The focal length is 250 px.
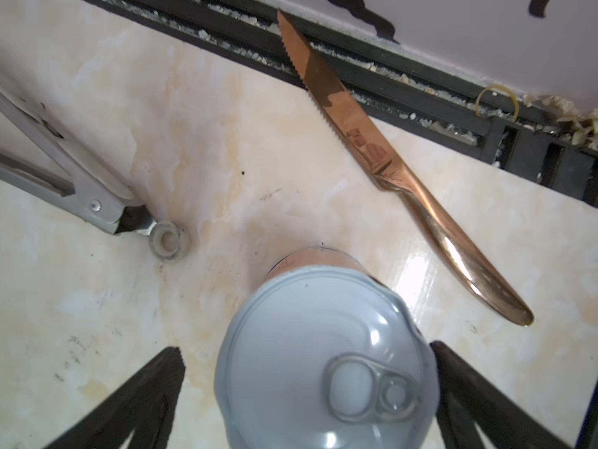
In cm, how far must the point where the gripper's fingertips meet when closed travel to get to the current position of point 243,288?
6.6

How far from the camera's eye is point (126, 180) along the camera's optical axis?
0.506ft

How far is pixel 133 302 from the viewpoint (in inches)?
6.11

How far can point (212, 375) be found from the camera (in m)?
0.153

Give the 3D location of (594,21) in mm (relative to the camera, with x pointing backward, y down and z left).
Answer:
(-129, -103, -160)

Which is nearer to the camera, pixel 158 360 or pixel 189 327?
pixel 158 360

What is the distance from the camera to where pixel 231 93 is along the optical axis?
152mm

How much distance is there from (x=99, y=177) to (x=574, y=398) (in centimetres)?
28.8

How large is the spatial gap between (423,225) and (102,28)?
8.92 inches

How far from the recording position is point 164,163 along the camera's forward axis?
0.503 feet

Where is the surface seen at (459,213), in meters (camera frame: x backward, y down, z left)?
(-0.145, -0.006, -0.094)

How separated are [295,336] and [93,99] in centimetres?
17.8

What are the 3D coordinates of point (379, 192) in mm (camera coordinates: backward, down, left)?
(-148, -18, -48)

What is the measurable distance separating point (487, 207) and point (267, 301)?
0.450 feet

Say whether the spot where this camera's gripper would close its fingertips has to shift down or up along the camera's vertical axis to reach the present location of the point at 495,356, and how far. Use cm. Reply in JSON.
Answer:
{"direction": "down", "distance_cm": 2.4}

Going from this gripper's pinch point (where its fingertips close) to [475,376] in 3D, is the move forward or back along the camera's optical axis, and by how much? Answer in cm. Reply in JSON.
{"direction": "back", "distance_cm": 2.3}

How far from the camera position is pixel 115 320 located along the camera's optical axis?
0.511 feet

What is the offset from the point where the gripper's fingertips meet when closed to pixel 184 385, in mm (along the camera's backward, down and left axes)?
(-58, 42, 68)

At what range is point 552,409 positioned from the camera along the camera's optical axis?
0.144m

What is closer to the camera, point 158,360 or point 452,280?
point 158,360

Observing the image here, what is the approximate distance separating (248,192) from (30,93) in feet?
0.478

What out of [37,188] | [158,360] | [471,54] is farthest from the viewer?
[471,54]

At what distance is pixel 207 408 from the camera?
0.503 ft

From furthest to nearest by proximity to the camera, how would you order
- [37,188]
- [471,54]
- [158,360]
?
[471,54] > [37,188] > [158,360]

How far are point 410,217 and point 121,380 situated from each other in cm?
19.4

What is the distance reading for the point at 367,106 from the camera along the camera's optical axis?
0.544 feet

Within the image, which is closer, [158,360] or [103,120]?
[158,360]
